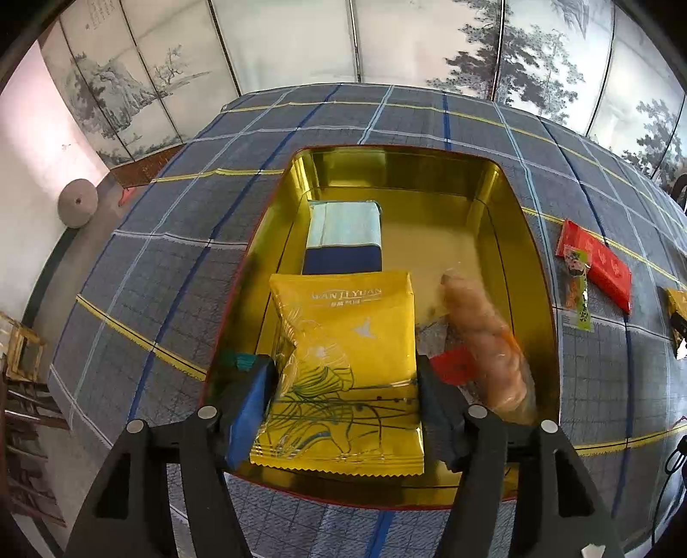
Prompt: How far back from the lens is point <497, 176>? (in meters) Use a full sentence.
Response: The distance between the lens and point <497, 176> is 0.173 meters.

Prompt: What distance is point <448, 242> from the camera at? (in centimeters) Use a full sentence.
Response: The z-distance from the camera to point <448, 242> is 19.7 centimeters.

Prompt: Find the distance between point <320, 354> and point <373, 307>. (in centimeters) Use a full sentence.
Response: The vector from point <320, 354> to point <373, 307> has a length of 2.9 centimeters.

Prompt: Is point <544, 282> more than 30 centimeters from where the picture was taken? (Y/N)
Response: N

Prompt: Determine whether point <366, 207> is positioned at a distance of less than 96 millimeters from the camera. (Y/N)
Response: N

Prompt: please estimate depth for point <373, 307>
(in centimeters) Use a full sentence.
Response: In camera coordinates, point <373, 307> has a depth of 10.8 centimeters.

